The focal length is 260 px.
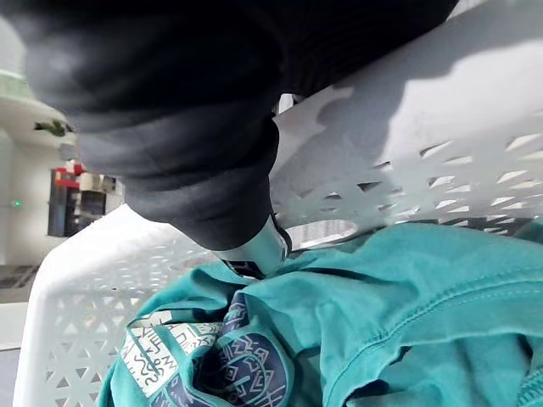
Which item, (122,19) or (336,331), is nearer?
(122,19)

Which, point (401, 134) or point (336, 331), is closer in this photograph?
point (401, 134)

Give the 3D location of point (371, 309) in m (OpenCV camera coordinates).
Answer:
(0.050, 0.045, 0.120)

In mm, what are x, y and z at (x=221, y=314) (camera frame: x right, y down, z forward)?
(-27, 62, 158)

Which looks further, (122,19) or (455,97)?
(455,97)

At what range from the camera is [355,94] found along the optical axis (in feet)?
0.23

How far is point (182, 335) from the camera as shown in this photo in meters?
0.14

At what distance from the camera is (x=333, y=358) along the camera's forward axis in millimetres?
127

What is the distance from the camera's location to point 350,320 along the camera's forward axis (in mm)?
126

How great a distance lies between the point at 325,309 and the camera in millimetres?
133

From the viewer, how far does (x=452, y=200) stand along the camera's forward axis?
10.5 centimetres

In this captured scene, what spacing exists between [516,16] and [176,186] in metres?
0.08

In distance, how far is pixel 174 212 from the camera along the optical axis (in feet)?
0.22

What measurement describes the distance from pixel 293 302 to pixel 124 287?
13.6 cm

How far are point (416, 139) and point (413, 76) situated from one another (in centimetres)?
1.7

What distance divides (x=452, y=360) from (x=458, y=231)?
0.06m

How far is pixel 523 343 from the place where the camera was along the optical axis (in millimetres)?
97
